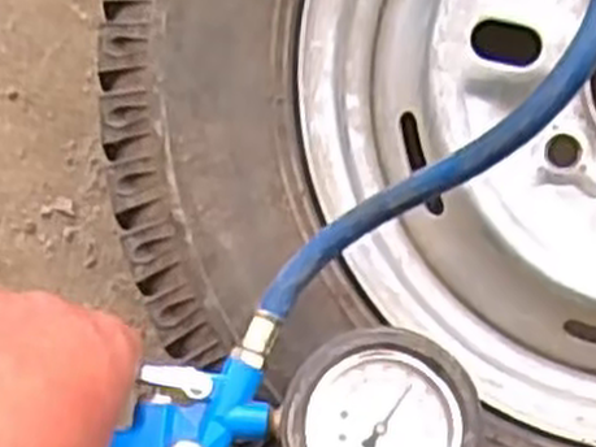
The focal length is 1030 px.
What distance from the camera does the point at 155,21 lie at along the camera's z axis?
0.474 metres

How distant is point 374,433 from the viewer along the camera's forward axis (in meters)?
0.412

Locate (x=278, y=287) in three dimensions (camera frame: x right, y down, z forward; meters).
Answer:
(-0.008, 0.027, 0.432)

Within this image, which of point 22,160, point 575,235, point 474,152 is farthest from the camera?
point 22,160

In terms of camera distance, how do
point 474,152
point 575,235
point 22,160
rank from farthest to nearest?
1. point 22,160
2. point 575,235
3. point 474,152

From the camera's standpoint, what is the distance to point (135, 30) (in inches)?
18.94

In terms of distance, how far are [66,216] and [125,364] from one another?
24.5 centimetres

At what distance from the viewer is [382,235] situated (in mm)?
482

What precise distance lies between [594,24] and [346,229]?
0.129 m

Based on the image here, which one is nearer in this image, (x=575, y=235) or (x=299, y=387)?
(x=299, y=387)

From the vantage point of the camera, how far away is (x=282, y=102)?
1.533ft

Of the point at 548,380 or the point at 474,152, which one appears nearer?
the point at 474,152

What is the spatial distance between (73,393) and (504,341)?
218 mm

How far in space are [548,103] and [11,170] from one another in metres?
0.358

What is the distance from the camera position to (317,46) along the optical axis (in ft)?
1.550

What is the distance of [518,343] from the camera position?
47.6 cm

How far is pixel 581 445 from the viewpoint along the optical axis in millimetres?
438

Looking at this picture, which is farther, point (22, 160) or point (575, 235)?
point (22, 160)

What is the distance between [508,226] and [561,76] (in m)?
0.107

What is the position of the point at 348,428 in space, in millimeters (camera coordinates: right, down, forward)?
(20, 83, 412)

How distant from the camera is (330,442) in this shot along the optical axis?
1.345ft

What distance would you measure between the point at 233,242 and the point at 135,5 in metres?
0.116

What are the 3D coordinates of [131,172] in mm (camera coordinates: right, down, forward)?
(-76, -23, 486)
